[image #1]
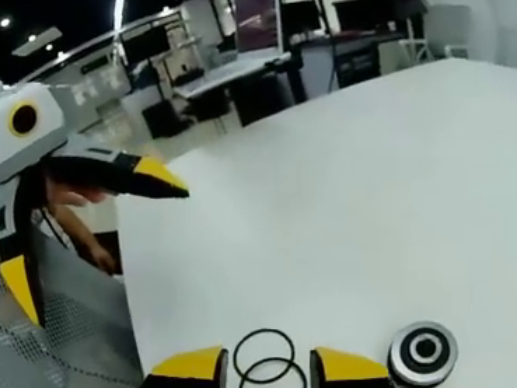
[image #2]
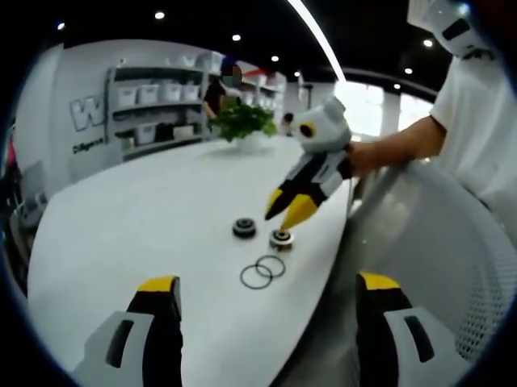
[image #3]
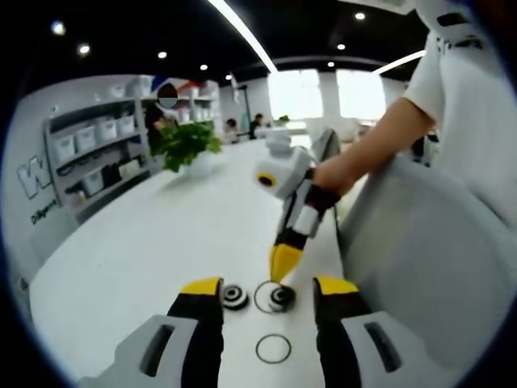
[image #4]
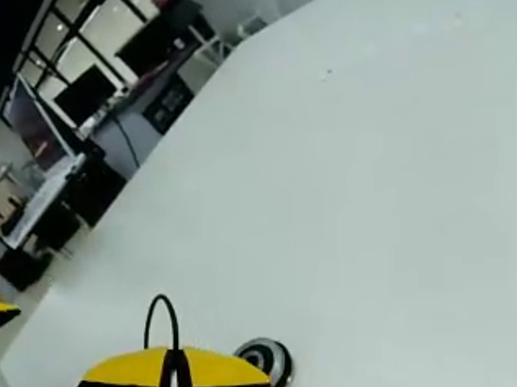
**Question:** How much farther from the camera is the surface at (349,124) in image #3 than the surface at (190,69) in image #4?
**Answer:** 210.8 cm.

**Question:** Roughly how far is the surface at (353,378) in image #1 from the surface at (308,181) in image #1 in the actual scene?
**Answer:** 29.4 cm.

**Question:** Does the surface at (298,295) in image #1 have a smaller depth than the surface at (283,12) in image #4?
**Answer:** Yes.

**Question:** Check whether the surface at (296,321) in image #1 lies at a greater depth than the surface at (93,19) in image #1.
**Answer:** No.

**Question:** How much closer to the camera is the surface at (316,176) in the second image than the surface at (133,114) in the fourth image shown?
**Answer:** 187.0 cm.

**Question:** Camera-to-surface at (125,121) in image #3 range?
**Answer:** 154.9 cm.

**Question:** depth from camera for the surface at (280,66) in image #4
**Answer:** 66.2 cm.

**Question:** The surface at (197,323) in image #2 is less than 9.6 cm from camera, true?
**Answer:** No.

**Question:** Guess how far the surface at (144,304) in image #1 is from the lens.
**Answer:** 25.2 cm.

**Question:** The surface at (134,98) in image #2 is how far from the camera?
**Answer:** 132.3 cm.

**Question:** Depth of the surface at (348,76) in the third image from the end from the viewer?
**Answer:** 388.5 cm.

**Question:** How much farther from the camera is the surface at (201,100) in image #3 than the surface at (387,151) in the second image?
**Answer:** 317.2 cm.

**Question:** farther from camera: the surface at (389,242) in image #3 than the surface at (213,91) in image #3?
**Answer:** No.

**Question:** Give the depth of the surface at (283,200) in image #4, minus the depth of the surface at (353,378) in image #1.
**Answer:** 26.6 cm.

